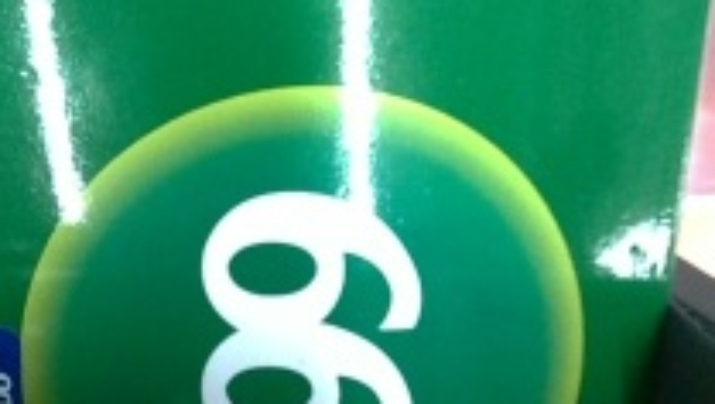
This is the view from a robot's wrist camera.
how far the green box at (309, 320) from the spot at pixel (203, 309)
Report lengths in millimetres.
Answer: 9mm
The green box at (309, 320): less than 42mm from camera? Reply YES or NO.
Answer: NO
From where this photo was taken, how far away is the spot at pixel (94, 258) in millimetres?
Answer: 60mm
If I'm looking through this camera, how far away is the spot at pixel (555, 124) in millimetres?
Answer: 66mm
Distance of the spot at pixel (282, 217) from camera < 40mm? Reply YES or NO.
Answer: NO
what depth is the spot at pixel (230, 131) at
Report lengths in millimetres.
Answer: 59mm
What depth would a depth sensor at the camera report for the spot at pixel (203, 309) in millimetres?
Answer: 62mm
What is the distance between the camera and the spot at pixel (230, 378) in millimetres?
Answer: 63mm
